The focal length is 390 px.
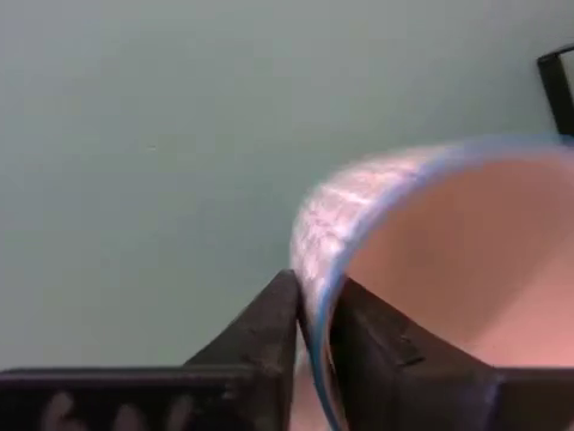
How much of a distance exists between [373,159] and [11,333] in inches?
7.18

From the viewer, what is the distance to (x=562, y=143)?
0.186 m

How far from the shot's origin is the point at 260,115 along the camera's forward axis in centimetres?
16.7

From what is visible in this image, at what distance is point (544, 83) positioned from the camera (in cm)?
18.0

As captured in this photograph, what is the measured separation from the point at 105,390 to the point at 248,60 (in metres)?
0.152

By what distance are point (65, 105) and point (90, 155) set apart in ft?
0.071

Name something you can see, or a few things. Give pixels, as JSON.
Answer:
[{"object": "patterned white mug", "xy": [464, 240]}]

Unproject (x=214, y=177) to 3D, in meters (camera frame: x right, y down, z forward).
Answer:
(-0.032, -0.017, 0.169)

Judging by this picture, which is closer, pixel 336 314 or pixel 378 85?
pixel 336 314

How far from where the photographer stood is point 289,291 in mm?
90

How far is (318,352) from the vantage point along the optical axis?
0.085 m

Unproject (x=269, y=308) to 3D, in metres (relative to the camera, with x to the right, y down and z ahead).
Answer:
(-0.004, 0.019, 0.080)

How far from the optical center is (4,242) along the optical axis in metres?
0.163

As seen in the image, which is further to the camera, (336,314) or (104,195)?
(104,195)

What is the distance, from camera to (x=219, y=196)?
17.1cm

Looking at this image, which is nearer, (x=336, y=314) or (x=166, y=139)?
(x=336, y=314)

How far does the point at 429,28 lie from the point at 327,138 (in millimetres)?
65

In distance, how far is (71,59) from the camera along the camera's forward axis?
0.154m
